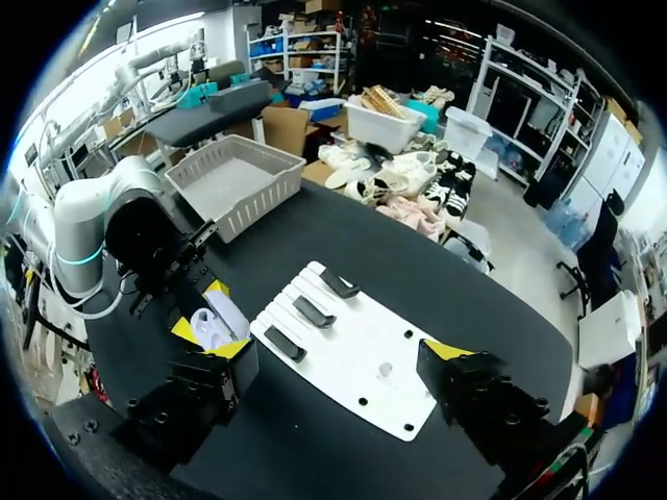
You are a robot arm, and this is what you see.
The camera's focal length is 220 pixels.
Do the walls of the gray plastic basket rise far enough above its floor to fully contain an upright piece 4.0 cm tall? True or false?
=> True.
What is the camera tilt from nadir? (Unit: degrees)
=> 37°.
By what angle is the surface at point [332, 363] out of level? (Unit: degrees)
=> 1°.
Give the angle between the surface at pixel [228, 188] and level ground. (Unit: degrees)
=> 0°.
